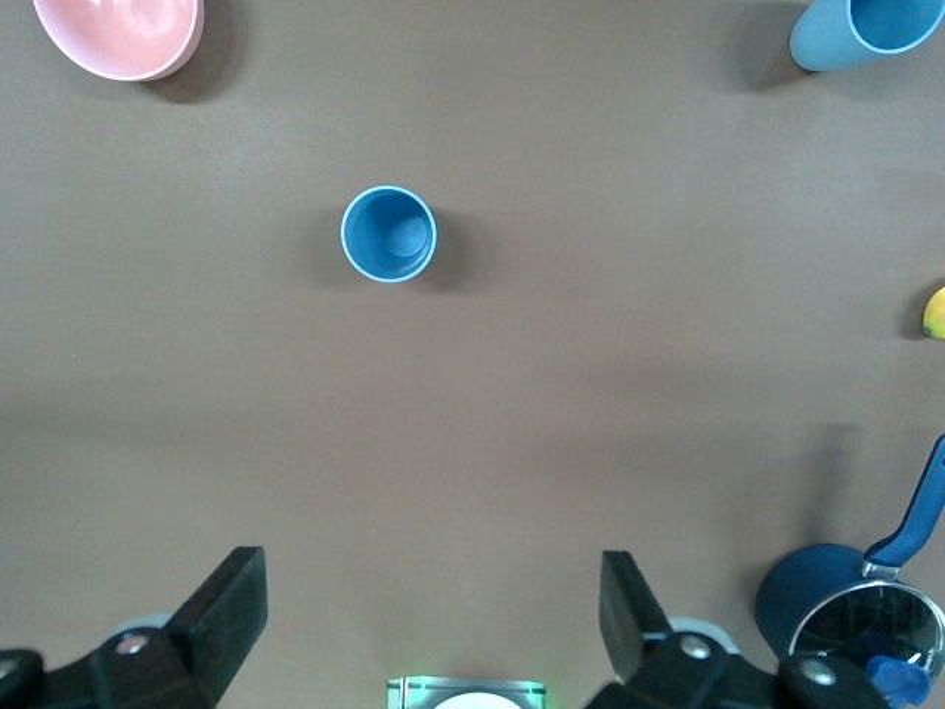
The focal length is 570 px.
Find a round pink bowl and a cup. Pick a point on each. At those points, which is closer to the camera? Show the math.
Round pink bowl: pixel (123, 40), depth: about 51.3 cm
Cup: pixel (389, 228), depth: about 56.8 cm
Compare the depths: 51.3 < 56.8
Closer: round pink bowl
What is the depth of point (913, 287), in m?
0.59
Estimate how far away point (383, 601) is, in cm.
67.4
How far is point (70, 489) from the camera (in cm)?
63.6
